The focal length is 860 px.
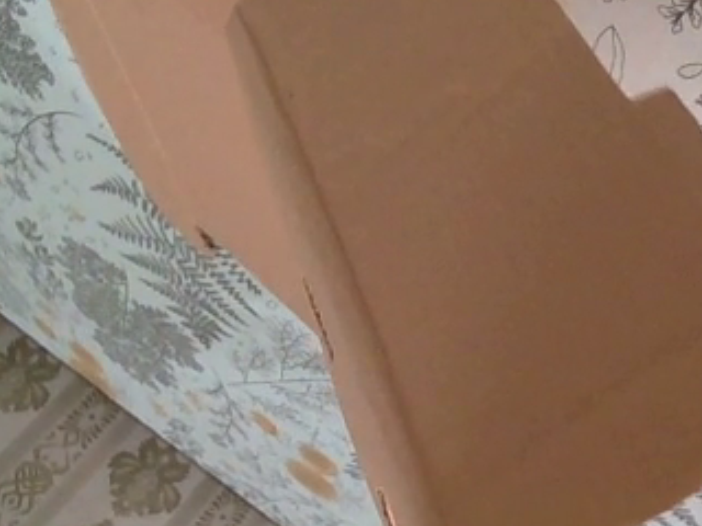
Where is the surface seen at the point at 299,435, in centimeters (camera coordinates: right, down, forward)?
(-2.9, 10.0, 49.9)

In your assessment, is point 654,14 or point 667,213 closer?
point 667,213

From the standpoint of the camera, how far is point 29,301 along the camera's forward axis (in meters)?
0.621

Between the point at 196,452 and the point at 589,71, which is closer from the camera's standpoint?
the point at 589,71

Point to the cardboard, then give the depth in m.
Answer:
[503, 296], 0.093 m

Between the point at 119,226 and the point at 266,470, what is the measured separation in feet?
0.726

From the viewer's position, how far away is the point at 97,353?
2.028ft

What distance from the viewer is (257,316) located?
0.414 m

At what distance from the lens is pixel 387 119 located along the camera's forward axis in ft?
0.358

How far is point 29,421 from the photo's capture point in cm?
74.1

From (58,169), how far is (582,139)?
378 mm

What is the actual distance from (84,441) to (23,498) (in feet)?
0.212

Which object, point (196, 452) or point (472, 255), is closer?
point (472, 255)

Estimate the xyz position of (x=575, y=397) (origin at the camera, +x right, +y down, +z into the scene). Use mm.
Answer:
(23, 14, 85)

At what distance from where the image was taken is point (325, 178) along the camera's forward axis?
112 millimetres

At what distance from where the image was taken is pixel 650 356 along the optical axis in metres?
0.082

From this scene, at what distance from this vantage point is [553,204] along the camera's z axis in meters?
0.092
